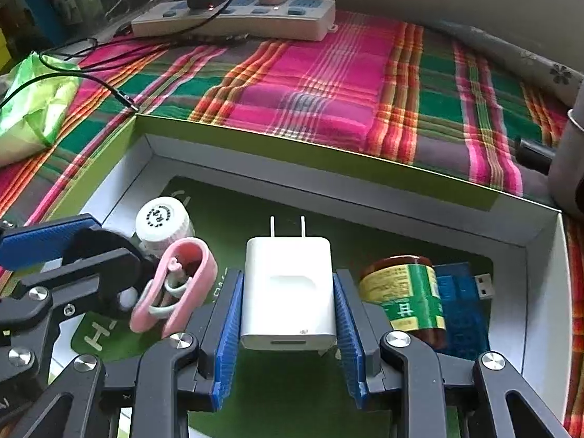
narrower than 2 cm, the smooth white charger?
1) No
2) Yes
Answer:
1)
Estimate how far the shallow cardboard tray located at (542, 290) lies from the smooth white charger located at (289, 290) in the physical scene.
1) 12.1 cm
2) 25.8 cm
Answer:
1)
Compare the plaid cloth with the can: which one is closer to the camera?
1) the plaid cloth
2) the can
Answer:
2)
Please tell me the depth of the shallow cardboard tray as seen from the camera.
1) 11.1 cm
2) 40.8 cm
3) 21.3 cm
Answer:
1)
